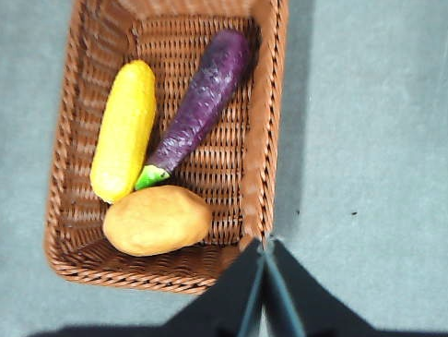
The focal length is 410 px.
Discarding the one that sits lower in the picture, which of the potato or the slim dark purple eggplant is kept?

the slim dark purple eggplant

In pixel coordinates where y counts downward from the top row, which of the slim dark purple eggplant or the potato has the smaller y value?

the slim dark purple eggplant

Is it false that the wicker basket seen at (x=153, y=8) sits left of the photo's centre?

no

